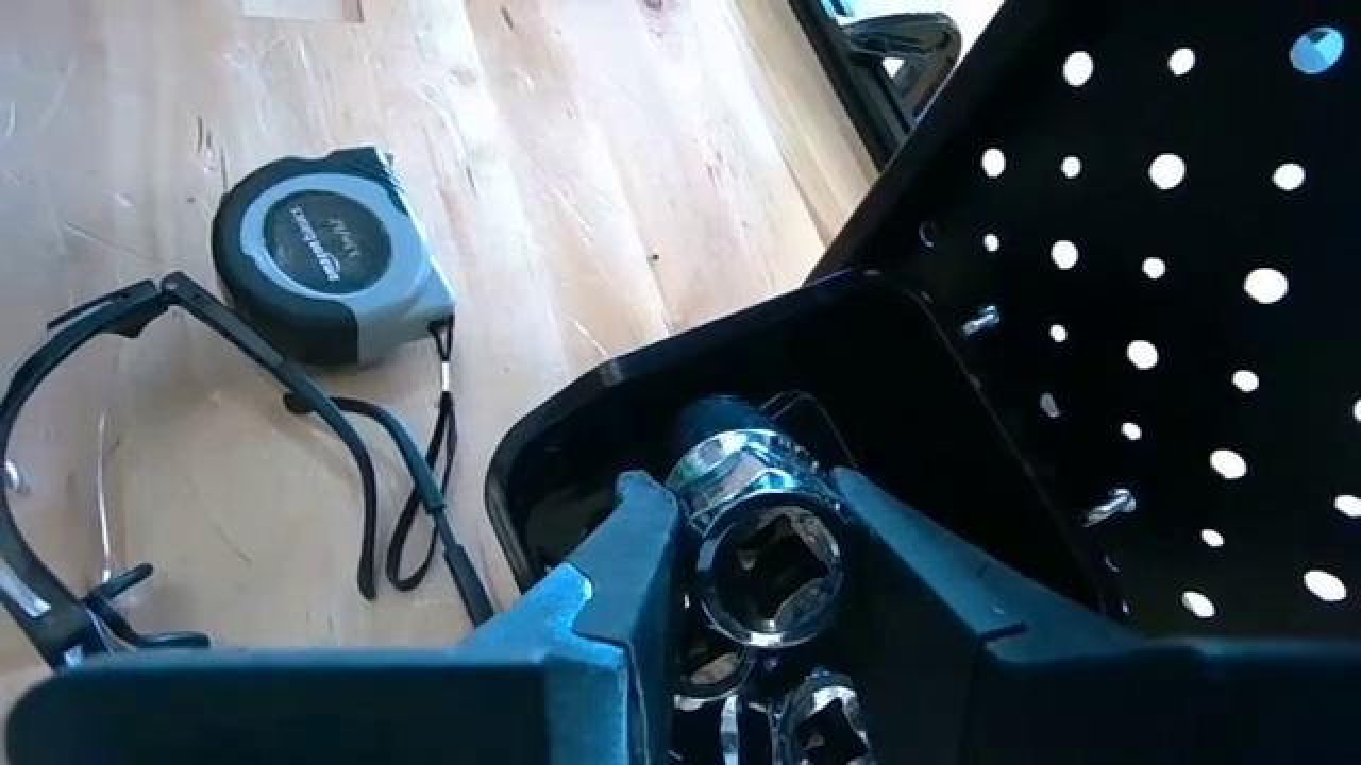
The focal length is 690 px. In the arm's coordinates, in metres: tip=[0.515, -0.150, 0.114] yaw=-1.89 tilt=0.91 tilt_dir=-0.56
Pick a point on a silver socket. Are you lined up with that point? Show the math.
Silver socket: at (749, 555)
Where the gripper would land if it went straight down: (761, 501)
Error right in the picture ≈ -0.007 m
Error up in the picture ≈ -0.013 m
Picture right, in the arm's axes = (cos(yaw), sin(yaw)) = (cos(-1.89), sin(-1.89)) = (-0.314, -0.949)
Picture up, in the arm's axes = (-sin(yaw), cos(yaw)) = (0.949, -0.314)
Move = error right * picture right + error up * picture up = -0.007 * (-0.314, -0.949) + (-0.013) * (0.949, -0.314) = (-0.010, 0.011) m
Target = tip + move = (0.515, -0.150) + (-0.010, 0.011) = (0.505, -0.139) m
Length of the move = sqrt((-0.010)^2 + 0.011^2) = 0.015 m
Lined up (within 0.02 m)? 0.015 < 0.02, so yes
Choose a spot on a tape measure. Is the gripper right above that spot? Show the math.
Tape measure: at (330, 243)
Where the gripper would land if it went straight down: (761, 501)
Error right in the picture ≈ -0.098 m
Error up in the picture ≈ 0.098 m
Picture right, in the arm's axes = (cos(yaw), sin(yaw)) = (cos(-1.89), sin(-1.89)) = (-0.314, -0.949)
Picture up, in the arm's axes = (-sin(yaw), cos(yaw)) = (0.949, -0.314)
Move = error right * picture right + error up * picture up = -0.098 * (-0.314, -0.949) + 0.098 * (0.949, -0.314) = (0.124, 0.062) m
Target = tip + move = (0.515, -0.150) + (0.124, 0.062) = (0.639, -0.088) m
Length of the move = sqrt(0.124^2 + 0.062^2) = 0.139 m
Lined up (within 0.02 m)? 0.139 >= 0.02, so no
